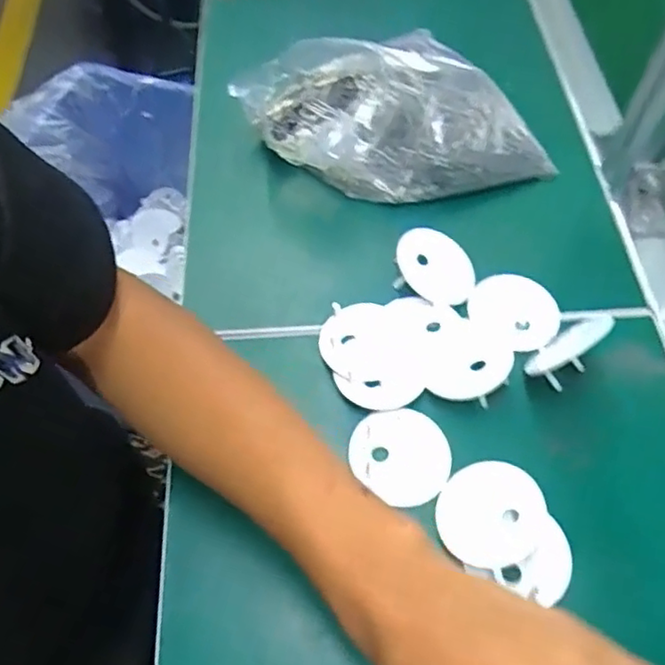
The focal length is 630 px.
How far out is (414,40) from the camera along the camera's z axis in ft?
1.88

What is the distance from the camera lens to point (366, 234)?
1.674 ft

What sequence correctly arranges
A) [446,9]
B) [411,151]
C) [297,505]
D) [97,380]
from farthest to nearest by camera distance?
[446,9] → [411,151] → [97,380] → [297,505]

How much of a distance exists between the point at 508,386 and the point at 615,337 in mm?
88

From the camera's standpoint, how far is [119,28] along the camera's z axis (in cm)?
162.5

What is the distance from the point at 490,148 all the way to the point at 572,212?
0.08 m

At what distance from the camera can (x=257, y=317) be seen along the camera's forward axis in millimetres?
460

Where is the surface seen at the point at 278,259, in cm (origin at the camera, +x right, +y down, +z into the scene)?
(-4.2, -5.7, 49.4)

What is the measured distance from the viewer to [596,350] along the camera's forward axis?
1.442 feet

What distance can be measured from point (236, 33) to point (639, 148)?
405 mm

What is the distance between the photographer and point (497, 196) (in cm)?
52.2

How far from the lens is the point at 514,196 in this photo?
0.52 m

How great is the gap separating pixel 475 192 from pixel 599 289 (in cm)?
12.5

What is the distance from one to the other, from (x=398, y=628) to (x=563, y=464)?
21.0 centimetres

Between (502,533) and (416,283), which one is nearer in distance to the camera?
(502,533)

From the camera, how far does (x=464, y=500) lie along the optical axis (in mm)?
387

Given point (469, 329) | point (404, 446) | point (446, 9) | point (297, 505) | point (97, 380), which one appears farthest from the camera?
point (446, 9)

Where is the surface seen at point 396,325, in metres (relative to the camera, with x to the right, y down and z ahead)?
(0.046, -0.005, 0.453)

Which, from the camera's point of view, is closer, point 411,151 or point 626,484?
point 626,484

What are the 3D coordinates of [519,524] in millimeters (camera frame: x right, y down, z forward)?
(109, 112, 369)

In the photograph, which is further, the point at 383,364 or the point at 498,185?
the point at 498,185

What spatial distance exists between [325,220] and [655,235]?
10.30 inches

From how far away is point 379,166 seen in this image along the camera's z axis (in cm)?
51.1
